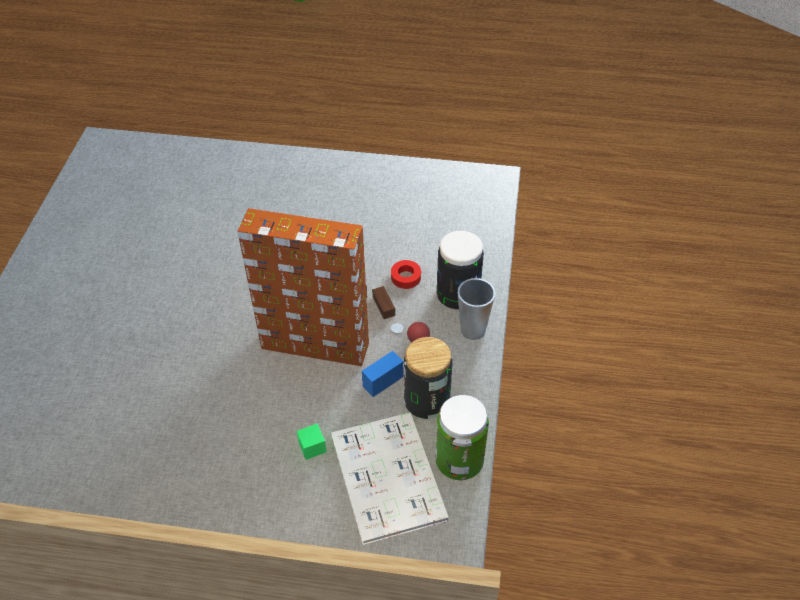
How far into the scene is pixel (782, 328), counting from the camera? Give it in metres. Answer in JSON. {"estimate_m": 2.82}
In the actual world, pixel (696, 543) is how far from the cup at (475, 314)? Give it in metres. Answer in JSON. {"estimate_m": 1.16}
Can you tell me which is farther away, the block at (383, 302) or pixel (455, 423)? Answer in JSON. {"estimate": "block at (383, 302)"}
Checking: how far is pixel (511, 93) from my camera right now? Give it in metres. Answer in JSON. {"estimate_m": 3.60}
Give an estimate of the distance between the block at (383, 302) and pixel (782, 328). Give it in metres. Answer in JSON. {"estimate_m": 1.65}
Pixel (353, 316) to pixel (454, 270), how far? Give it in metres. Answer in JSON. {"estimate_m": 0.22}
